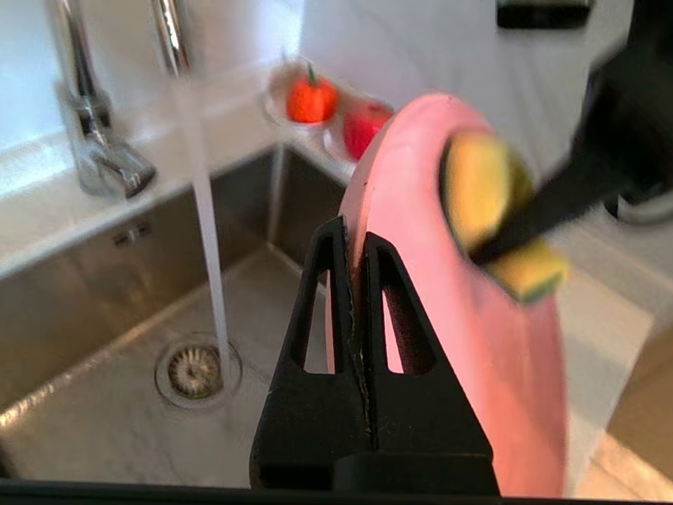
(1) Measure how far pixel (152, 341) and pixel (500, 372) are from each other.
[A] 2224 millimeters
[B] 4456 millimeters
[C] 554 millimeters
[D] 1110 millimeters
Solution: C
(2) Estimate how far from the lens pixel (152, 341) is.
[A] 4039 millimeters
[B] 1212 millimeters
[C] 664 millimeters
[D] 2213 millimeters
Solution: C
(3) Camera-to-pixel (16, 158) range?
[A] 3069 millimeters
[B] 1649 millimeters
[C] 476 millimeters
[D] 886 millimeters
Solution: C
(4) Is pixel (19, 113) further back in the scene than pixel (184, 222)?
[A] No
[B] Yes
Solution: A
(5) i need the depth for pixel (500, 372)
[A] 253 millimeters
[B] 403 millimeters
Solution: A
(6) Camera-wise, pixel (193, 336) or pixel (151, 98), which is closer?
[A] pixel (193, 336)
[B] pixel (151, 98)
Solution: B
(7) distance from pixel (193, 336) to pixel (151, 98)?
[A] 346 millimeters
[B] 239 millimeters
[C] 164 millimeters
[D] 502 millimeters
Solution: A
